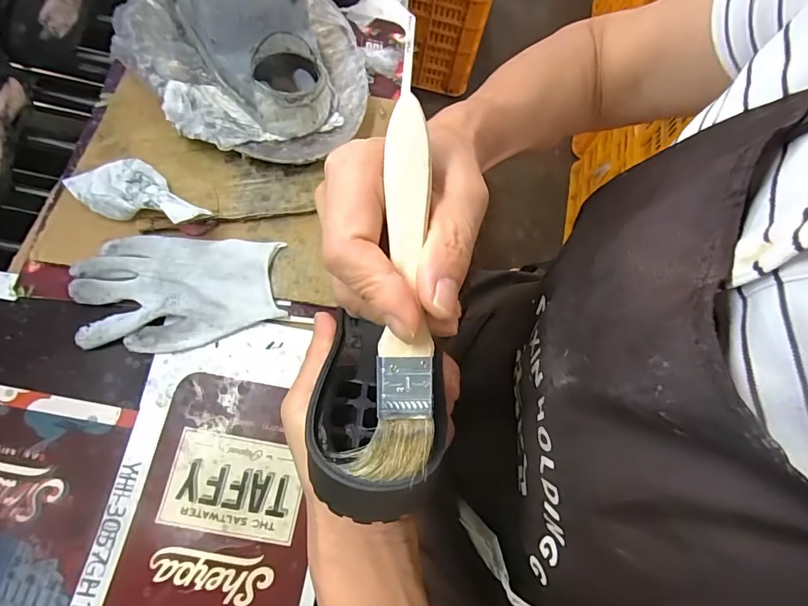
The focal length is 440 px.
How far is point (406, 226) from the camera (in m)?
0.168
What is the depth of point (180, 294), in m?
0.369
